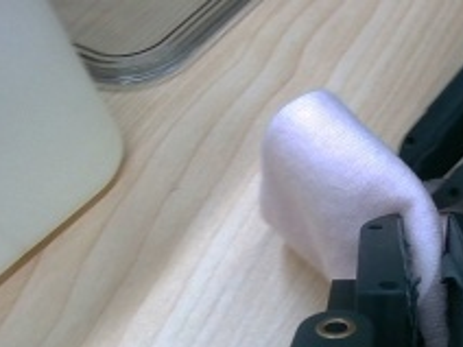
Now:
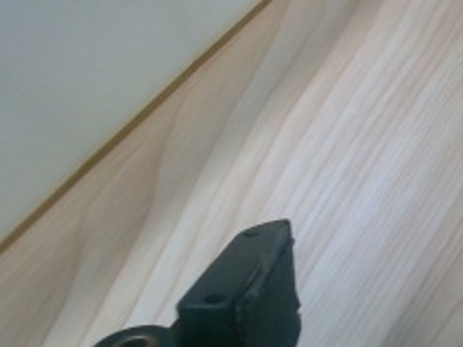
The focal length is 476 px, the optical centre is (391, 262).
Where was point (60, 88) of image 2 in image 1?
out of view
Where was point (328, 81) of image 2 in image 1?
out of view
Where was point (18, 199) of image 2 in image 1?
out of view
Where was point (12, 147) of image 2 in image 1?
out of view
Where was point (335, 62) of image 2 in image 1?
out of view
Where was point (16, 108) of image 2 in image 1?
out of view
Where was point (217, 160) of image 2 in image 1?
out of view
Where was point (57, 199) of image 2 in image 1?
out of view
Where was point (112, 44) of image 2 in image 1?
out of view
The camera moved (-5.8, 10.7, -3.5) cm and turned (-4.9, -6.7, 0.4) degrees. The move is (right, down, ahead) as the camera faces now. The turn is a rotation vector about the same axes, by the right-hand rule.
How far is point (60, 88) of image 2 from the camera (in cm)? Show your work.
Same point in image 1: out of view, so can't triangulate
Estimated depth ≈ 14.7 cm
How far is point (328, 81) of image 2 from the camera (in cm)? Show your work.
Same point in image 1: out of view, so can't triangulate
Estimated depth ≈ 17.6 cm
